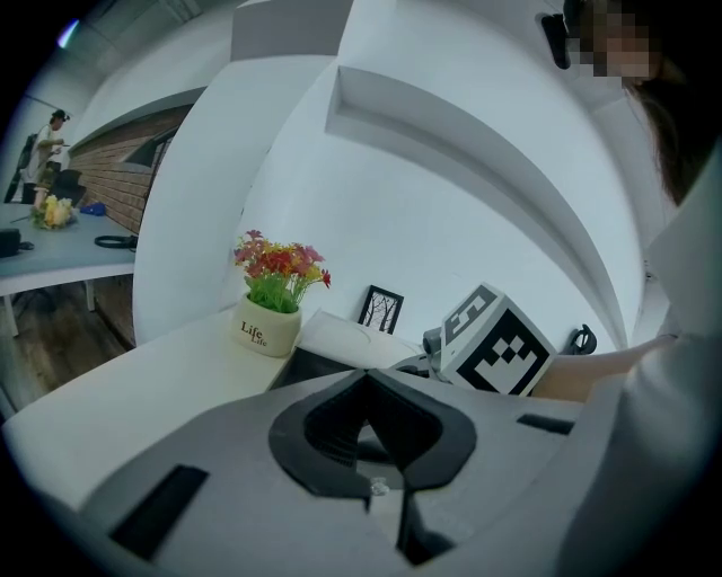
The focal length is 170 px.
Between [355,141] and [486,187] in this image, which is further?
[486,187]

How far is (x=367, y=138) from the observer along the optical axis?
17.91 inches

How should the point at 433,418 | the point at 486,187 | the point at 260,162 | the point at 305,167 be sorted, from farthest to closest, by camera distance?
1. the point at 486,187
2. the point at 305,167
3. the point at 260,162
4. the point at 433,418

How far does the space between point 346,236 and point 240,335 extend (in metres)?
0.377

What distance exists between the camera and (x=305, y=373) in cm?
21.7

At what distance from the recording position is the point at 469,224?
1.692 ft

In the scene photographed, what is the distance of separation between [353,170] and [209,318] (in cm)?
54.5

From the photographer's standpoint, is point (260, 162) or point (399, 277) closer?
point (260, 162)

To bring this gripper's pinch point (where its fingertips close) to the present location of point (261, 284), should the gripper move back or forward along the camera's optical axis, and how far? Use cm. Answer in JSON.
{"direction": "forward", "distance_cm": 13.8}

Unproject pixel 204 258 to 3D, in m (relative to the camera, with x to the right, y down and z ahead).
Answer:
(-0.293, -0.053, 0.248)

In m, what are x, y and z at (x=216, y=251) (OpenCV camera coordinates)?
(-0.284, -0.068, 0.268)

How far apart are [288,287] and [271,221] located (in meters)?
0.247

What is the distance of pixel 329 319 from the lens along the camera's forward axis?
320mm

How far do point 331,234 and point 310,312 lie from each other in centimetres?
24.6

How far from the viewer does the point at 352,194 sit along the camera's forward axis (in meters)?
0.480

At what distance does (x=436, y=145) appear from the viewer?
46.8cm

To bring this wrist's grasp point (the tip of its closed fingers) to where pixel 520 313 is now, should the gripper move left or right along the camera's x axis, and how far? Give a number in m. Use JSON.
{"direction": "right", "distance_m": 0.089}

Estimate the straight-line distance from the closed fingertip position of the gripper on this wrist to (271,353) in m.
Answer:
0.222

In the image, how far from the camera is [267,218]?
385 millimetres

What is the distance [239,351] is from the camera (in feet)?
0.765

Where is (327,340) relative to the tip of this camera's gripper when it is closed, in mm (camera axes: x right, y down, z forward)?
(-59, 26, 131)

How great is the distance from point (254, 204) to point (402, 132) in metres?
0.530

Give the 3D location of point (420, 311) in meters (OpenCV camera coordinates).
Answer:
(0.190, 0.081, 0.540)

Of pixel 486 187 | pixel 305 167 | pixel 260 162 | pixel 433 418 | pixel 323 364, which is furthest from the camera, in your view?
pixel 486 187

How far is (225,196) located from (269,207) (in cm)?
12.2

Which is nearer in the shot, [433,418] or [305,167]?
[433,418]

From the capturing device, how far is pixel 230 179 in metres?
0.257
